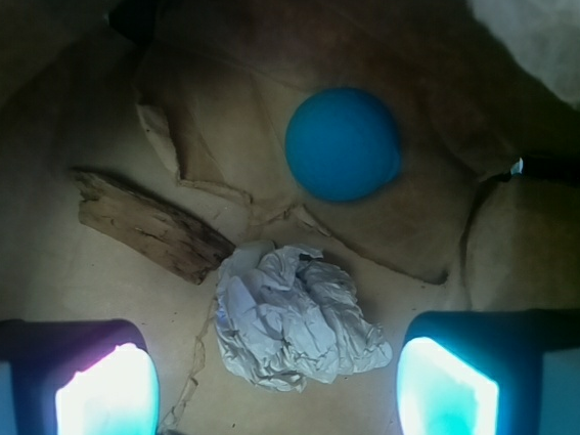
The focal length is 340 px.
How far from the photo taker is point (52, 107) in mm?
113

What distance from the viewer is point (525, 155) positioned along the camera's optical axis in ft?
0.404

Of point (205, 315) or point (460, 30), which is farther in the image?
point (205, 315)

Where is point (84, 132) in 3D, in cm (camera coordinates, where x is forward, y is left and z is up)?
(12.1, 7.8, 3.3)

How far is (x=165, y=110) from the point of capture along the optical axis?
12.4 centimetres

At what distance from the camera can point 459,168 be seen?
143 mm

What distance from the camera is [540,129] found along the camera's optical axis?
0.107 meters

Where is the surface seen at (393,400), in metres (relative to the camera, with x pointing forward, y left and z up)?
(0.148, -0.046, -0.081)

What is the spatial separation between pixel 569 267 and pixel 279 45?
5.12 inches

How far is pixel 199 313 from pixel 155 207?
0.047 metres

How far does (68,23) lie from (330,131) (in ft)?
0.257

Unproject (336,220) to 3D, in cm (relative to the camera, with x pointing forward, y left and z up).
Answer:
(13.8, -1.9, -0.1)

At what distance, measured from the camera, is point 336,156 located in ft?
0.377

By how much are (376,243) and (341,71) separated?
7.0cm

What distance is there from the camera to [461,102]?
5.07 inches

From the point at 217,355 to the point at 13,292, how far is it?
0.275 ft

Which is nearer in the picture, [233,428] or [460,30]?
[460,30]

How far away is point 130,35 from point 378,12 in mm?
89

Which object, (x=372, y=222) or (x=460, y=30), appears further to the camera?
(x=372, y=222)

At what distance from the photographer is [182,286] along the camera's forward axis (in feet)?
0.441

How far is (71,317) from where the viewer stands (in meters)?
0.126
